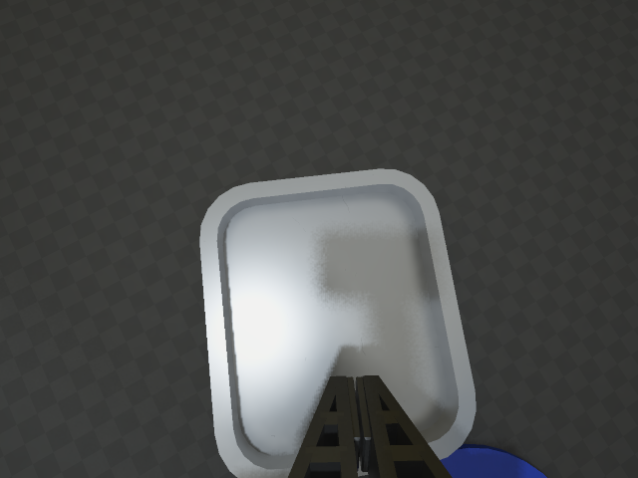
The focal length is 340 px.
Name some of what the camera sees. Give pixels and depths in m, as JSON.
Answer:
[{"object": "tray", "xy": [329, 311], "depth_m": 0.146}]

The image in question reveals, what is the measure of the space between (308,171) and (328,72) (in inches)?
2.09

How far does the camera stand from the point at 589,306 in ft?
0.513

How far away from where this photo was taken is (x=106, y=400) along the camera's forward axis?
0.453ft

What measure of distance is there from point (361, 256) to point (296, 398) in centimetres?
6.5

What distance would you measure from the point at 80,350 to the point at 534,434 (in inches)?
7.59

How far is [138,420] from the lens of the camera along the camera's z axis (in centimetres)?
13.7

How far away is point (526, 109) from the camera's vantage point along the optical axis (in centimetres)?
17.3

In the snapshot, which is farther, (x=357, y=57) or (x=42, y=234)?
(x=357, y=57)

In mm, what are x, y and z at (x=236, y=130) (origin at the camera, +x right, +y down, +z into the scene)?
(-39, -51, 162)

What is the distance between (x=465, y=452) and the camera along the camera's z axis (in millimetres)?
139

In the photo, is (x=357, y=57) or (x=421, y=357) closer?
(x=421, y=357)

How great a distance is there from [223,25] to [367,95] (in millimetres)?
80

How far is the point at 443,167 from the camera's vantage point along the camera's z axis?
164 mm

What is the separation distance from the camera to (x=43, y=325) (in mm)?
142

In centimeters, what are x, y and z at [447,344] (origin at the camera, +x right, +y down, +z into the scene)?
(5.1, 4.2, 13.8)

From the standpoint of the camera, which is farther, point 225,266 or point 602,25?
point 602,25

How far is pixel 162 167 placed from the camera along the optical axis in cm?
15.7
